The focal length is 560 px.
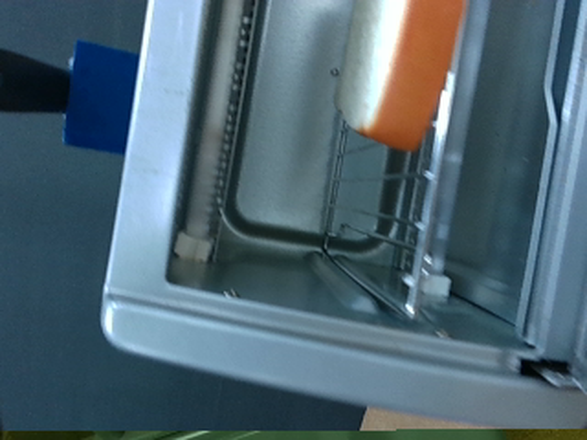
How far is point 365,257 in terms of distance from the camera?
419mm

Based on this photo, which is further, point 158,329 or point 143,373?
point 143,373

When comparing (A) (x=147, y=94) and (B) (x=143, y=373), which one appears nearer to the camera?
(A) (x=147, y=94)

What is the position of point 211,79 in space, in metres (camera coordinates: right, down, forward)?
(-0.045, -0.069, 0.278)

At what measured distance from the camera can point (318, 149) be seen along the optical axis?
0.432m

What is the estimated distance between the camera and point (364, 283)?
0.285 m

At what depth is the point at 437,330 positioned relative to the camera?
0.209m

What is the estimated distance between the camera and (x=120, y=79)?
274mm

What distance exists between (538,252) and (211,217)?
6.09 inches

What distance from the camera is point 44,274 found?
62.3 cm

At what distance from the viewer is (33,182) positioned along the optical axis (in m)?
0.600

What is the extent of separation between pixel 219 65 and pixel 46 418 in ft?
1.849

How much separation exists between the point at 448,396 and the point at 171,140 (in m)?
0.135

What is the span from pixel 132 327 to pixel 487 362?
12.7cm

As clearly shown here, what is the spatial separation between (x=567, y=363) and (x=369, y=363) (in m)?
0.073

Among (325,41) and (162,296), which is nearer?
(162,296)

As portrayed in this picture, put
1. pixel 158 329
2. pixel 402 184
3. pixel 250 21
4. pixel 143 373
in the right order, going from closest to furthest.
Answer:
pixel 158 329
pixel 250 21
pixel 402 184
pixel 143 373

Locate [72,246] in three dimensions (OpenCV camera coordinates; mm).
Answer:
(-252, 30, 617)

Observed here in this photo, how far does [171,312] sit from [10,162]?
18.95 inches

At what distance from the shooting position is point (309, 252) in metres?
0.411

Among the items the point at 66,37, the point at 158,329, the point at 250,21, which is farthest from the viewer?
the point at 66,37

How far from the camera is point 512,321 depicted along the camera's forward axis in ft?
0.850

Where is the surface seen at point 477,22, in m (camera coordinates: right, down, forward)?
(0.094, -0.106, 0.305)
